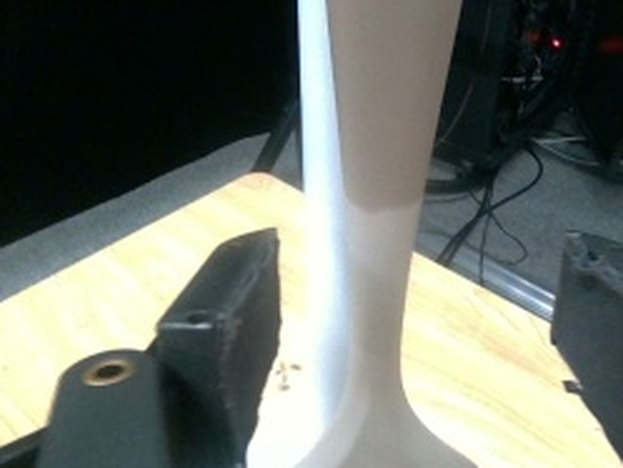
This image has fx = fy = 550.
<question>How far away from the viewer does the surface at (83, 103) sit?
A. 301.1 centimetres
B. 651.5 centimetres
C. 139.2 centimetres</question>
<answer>C.</answer>
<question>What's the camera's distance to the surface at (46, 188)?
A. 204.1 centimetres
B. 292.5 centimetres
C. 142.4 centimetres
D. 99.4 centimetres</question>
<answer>C.</answer>
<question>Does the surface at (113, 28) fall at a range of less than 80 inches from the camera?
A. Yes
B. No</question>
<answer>A.</answer>
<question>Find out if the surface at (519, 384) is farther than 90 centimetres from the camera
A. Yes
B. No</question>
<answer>B.</answer>
